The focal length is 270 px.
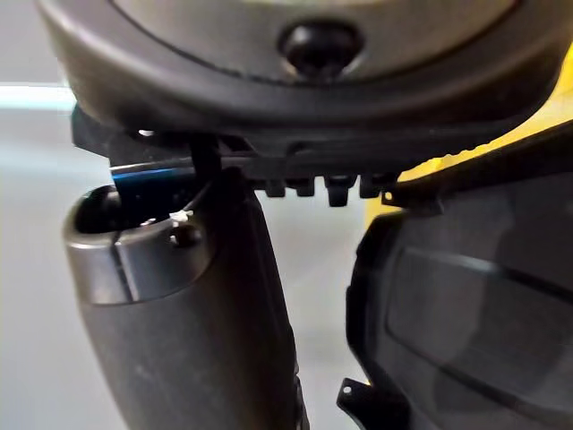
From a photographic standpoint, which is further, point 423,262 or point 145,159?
point 423,262

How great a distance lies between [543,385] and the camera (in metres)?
0.058

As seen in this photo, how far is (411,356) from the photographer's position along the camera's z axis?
3.97 inches

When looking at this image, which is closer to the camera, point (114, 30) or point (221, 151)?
point (114, 30)

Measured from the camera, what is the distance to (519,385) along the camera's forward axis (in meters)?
0.066

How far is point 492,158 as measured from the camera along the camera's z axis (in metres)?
0.078

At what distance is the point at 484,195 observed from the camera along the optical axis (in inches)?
3.24

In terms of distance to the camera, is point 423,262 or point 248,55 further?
point 423,262

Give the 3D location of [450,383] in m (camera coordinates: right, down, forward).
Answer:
(0.051, 0.053, 0.088)

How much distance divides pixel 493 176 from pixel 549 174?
0.014 meters

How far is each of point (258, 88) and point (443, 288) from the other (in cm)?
9.9

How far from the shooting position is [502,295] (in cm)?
8.2

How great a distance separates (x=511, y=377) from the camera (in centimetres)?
7.0

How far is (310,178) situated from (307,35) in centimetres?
4.9

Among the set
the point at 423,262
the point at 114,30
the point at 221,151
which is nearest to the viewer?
the point at 114,30

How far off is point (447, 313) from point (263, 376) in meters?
0.075

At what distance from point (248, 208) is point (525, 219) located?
7.2cm

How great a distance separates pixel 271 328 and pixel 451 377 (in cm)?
6.8

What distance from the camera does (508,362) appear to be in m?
0.074

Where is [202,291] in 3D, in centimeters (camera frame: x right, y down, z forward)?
(-1.7, 1.4, 5.1)

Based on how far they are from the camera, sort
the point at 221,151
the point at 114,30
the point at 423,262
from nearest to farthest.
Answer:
the point at 114,30 < the point at 221,151 < the point at 423,262

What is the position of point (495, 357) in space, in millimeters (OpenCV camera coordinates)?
(60, 41, 80)

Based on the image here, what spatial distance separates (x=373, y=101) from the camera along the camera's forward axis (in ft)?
0.154
